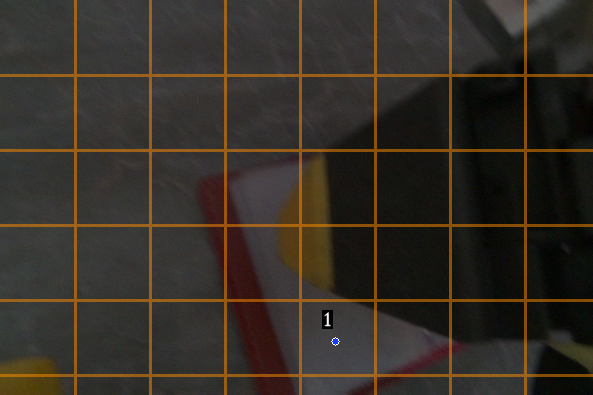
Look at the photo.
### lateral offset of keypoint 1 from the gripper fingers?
right by 1.6cm

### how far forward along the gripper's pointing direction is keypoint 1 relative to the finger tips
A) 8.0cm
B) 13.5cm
A) 8.0cm

